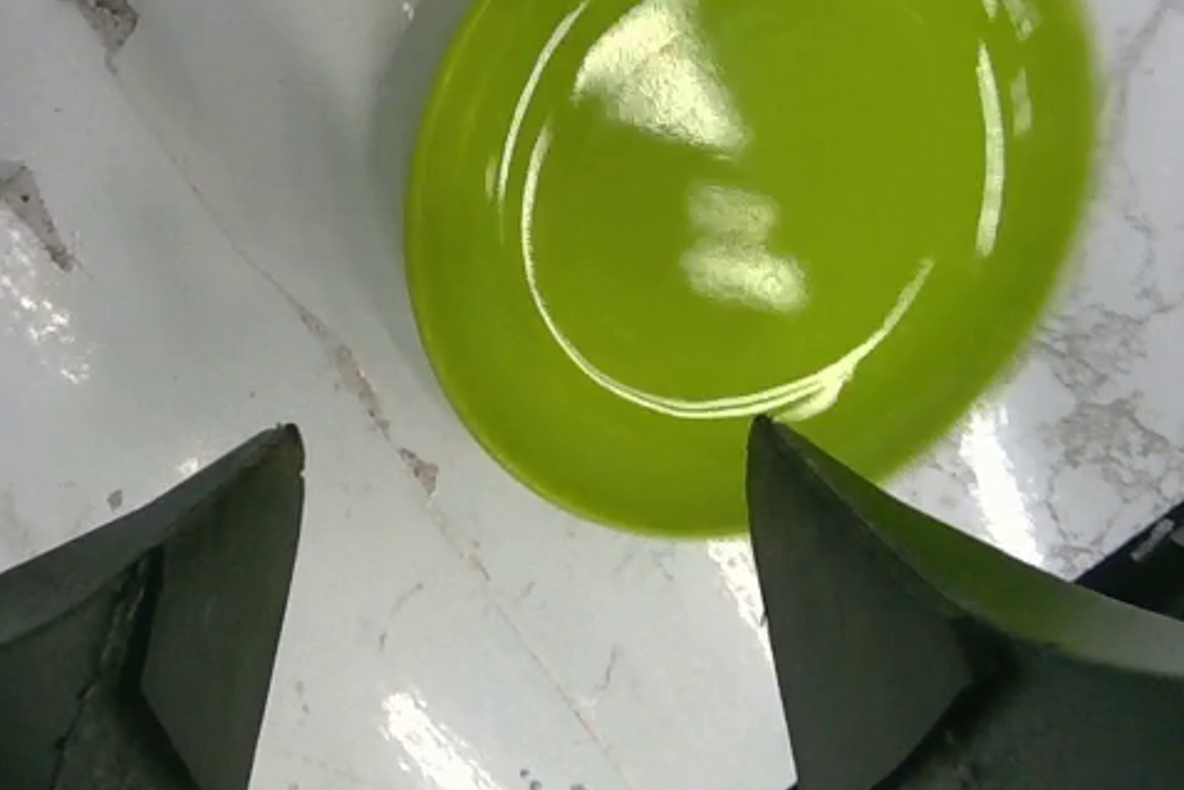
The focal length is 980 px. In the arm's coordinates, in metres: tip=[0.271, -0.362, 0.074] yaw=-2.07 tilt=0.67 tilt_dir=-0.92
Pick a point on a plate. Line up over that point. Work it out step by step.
Plate: at (754, 149)
Going straight down, the gripper lands at: (455, 362)
Gap right in the image ≈ 0.068 m
Gap up in the image ≈ 0.037 m
Image right, in the arm's axes = (cos(yaw), sin(yaw)) = (cos(-2.07), sin(-2.07)) = (-0.479, -0.878)
Image up, in the arm's axes = (-sin(yaw), cos(yaw)) = (0.878, -0.479)
Move = gap right × image right + gap up × image up = 0.068 × (-0.479, -0.878) + 0.037 × (0.878, -0.479) = (0.000, -0.077) m
Goal = tip + move = (0.271, -0.362) + (0.000, -0.077) = (0.271, -0.439) m
Length of the move = √(0.000² + (-0.077)²) = 0.077 m
Lined up already (within 0.02 m)? 0.077 ≥ 0.02, so no
